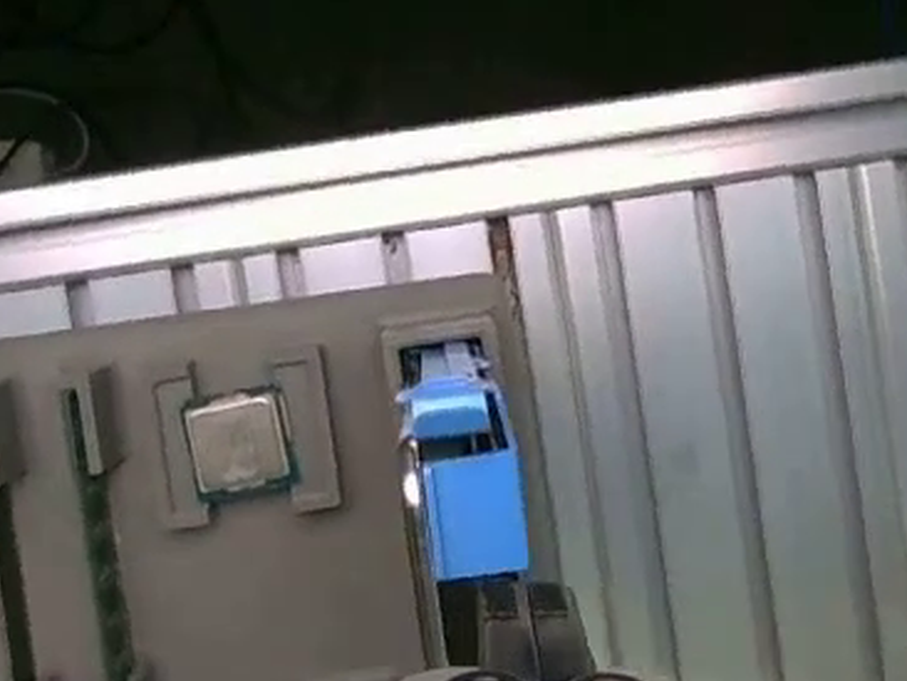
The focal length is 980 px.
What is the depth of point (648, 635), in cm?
37.5
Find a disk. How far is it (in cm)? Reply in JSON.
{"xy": [469, 491], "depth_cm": 21.3}
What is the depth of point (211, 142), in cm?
119.6
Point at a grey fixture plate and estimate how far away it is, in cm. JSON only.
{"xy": [323, 630], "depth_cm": 36.1}
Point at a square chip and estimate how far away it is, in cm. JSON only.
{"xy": [239, 439], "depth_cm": 34.8}
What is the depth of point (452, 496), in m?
0.212
